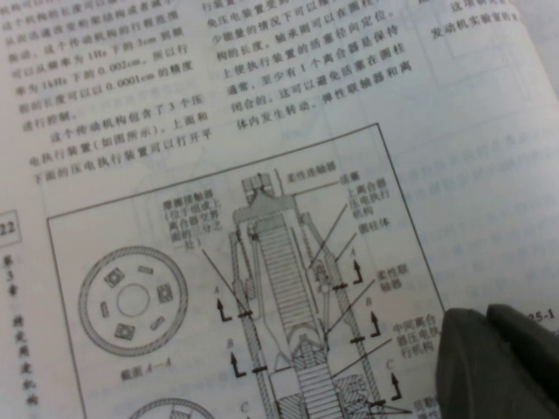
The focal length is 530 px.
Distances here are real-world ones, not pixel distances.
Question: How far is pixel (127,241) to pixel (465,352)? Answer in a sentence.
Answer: Between pixel (127,241) and pixel (465,352), the distance is 3.3 inches.

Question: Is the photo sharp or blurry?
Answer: It is somewhat blurry, so the smaller text is hard to read.

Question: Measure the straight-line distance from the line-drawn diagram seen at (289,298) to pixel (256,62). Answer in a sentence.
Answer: The line-drawn diagram seen at (289,298) and pixel (256,62) are 2.5 inches apart.

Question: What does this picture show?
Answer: It shows a tilted view of a printed book page with Chinese text and a boxed, labelled technical drawing of a mechanism, with a dark object at the lower right edge.

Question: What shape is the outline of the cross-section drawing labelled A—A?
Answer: Its outline is round, drawn as rings one inside another.

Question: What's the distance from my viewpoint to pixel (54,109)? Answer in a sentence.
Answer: From the lens, pixel (54,109) is about 5.7 inches away.

